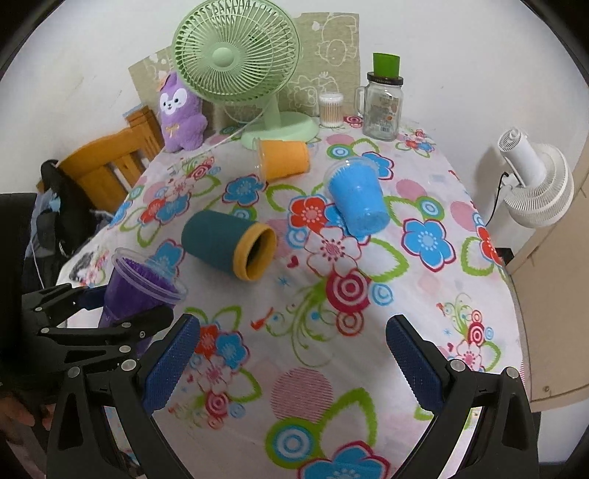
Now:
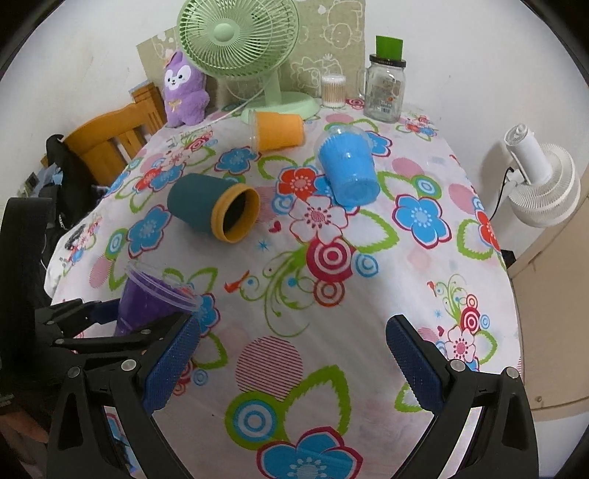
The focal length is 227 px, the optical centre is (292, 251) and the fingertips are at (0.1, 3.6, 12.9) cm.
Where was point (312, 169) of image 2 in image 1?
[321, 198]
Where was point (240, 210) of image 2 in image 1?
[256, 248]
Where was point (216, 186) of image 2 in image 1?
[234, 227]
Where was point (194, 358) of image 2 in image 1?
[229, 393]
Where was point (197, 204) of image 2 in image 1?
[216, 245]
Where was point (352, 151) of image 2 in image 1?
[362, 183]
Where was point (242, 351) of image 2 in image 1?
[274, 383]
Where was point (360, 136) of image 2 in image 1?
[368, 166]
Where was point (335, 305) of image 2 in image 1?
[357, 334]
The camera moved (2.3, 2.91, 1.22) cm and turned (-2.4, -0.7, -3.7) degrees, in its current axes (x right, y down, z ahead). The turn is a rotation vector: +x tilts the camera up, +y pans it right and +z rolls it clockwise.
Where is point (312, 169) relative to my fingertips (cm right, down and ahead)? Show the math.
In image 1: (321, 198)
Lens distortion: too large to triangulate
Estimated depth ≈ 30.9 cm
Right of the camera ≈ 2.8 cm
Down from the camera ≈ -11.7 cm
Offset = (right, down, depth) − fingertips = (2.8, -11.7, 30.9) − (0.1, 3.6, 12.9) = (2.7, -15.3, 18.0) cm
Between the fingers? no
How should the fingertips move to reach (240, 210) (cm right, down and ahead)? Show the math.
In image 1: (256, 248)
Lens distortion: small
Corrected for the turn = (256, 248) rotated by (2.4, 0.7, 3.7) degrees = (259, 236)
Shift in y = 236 − 210 = 26 px
Pixels from centre = 236 − 251 = -15 px
Depth = (focal length × move down − pixels from centre × move ahead) / shift = (227 × 2.91 − (-15) × 1.22) / 26 = (660.57 − (-18.3)) / 26 = 678.87 / 26 = 26.1 cm
Right of the camera ≈ -6.2 cm
Down from the camera ≈ -4.8 cm
Offset = (right, down, depth) − fingertips = (-6.2, -4.8, 26.1) − (0.1, 3.6, 12.9) = (-6.3, -8.4, 13.2) cm
Between the fingers? no
